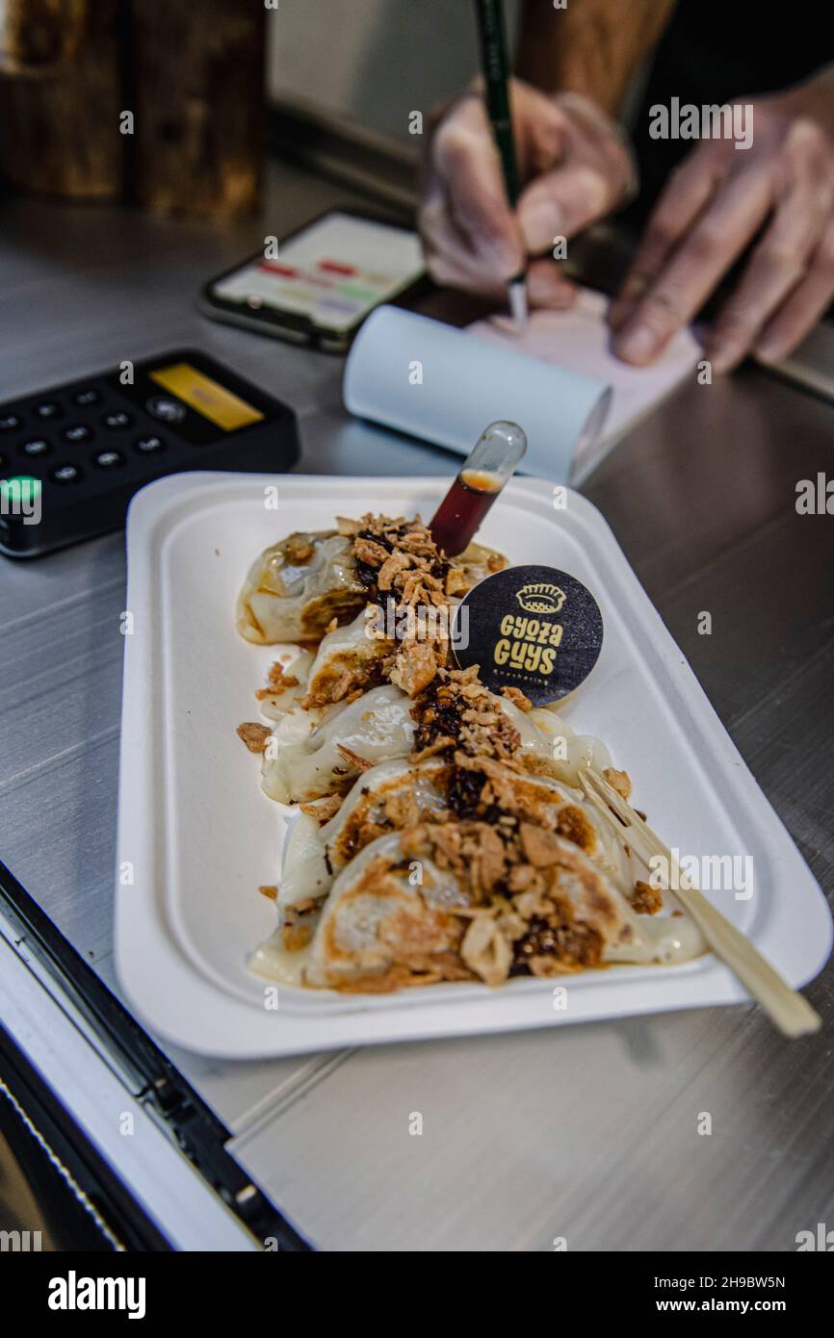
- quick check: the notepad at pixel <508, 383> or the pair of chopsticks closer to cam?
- The pair of chopsticks is closer.
